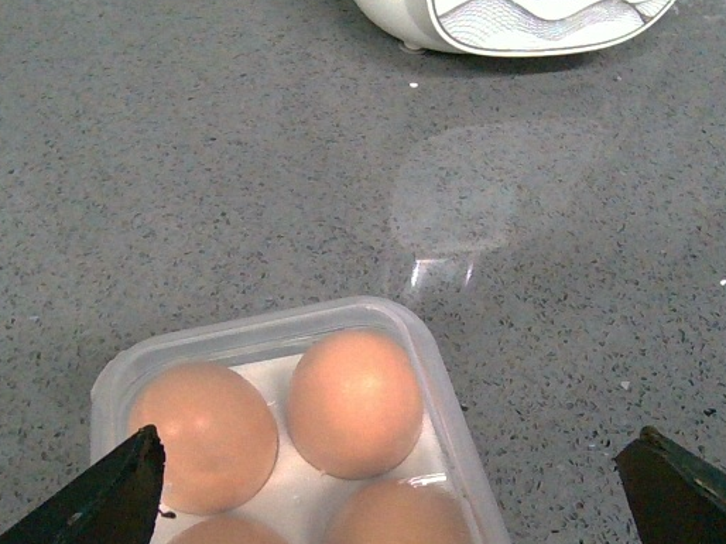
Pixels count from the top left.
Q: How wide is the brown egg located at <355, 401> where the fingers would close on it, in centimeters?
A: 3.9 cm.
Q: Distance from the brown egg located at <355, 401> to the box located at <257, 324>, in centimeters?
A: 3.4 cm.
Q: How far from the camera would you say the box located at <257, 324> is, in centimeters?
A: 15.4 cm.
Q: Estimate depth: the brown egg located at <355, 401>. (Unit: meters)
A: 0.150 m.
